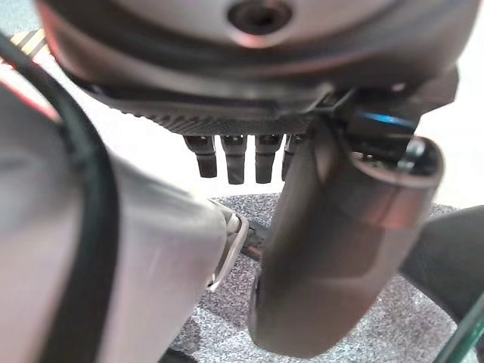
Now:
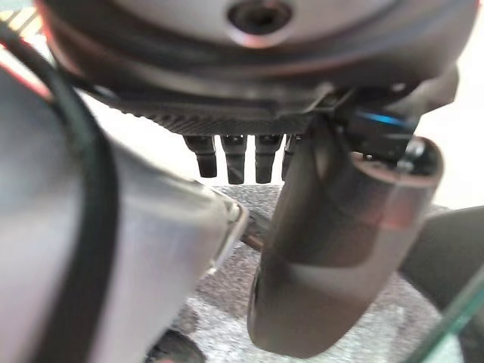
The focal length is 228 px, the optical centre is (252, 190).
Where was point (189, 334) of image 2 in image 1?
[193, 354]
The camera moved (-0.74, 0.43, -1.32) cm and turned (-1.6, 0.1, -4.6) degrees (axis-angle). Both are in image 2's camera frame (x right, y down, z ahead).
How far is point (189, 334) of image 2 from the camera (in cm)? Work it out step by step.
In image 1: (193, 354)
Lens distortion: small
Corrected for the turn = (193, 354) rotated by (1.6, -0.1, 4.6) degrees = (181, 339)
Shift in x = 181 - 189 = -8 px, too small to triangulate
Estimated depth: about 49.0 cm
